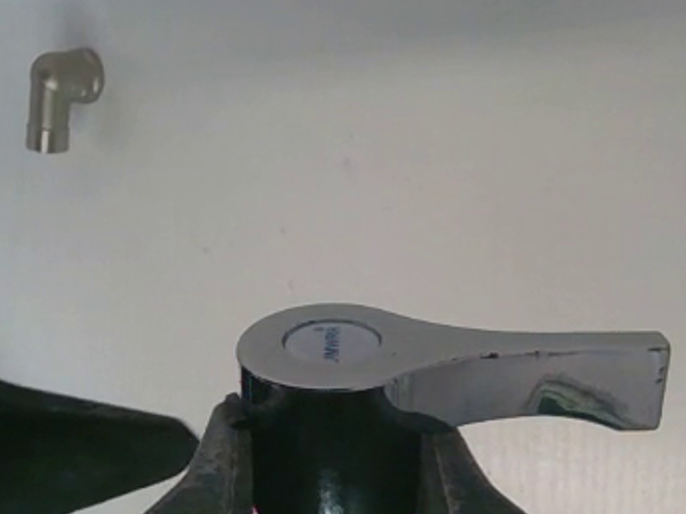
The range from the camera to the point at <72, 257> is forty-six centimetres.
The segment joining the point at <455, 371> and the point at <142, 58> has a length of thirty-one centimetres.
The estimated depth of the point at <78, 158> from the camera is forty-four centimetres.
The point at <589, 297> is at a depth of thirty centimetres.
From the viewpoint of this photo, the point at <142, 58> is forty centimetres away.
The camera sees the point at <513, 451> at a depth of thirty-two centimetres.
